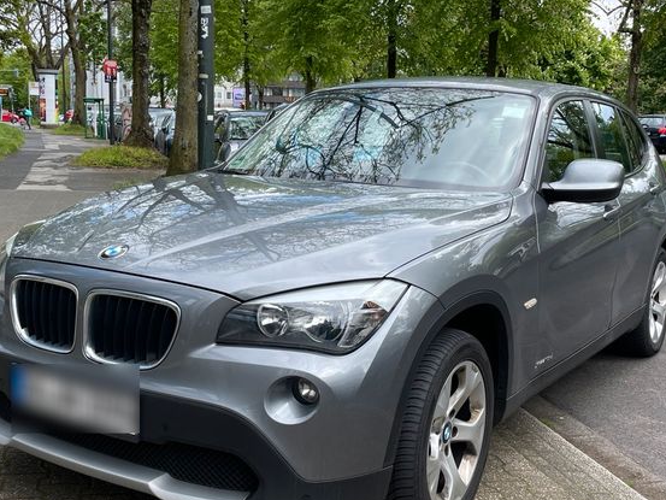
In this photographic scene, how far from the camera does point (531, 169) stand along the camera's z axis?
393 cm

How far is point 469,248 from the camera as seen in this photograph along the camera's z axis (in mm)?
3209

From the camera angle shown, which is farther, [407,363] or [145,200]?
[145,200]

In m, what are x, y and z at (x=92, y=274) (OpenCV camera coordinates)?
(-0.81, 0.08, 2.92)

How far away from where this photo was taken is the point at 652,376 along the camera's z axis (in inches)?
214

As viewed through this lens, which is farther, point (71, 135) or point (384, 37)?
point (71, 135)

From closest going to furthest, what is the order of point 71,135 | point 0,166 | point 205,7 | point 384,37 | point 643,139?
1. point 643,139
2. point 205,7
3. point 0,166
4. point 384,37
5. point 71,135

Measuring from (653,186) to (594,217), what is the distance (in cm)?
139

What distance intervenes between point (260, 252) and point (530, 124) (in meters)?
1.76

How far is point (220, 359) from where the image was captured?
2.68m

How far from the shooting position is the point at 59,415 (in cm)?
293

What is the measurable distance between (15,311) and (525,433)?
244cm

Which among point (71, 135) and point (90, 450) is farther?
point (71, 135)

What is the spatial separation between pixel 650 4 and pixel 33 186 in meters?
14.9

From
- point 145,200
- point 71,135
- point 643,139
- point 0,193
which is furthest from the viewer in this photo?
point 71,135

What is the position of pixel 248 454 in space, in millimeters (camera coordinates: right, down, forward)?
(-254, 614, 2644)

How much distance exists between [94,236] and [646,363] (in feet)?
12.8

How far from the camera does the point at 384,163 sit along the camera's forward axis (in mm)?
4100

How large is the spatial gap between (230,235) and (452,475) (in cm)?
116

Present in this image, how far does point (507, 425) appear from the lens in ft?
14.3

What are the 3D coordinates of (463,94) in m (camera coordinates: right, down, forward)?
(0.66, -0.78, 4.45)

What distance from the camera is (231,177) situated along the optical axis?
14.1 ft

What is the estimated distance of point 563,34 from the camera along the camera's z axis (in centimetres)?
2154
